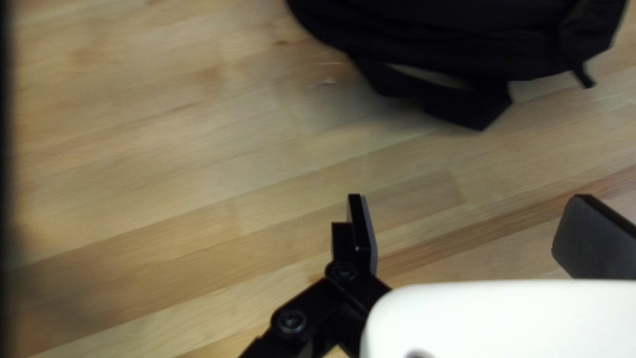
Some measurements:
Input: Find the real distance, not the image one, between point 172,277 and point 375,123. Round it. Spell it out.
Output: Seventeen centimetres
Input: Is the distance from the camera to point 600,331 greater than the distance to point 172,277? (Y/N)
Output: N
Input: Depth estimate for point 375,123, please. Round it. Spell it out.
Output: Twenty-six centimetres
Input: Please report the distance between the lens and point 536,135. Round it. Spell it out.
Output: Twenty-five centimetres
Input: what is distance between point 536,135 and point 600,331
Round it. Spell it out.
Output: Twenty-two centimetres
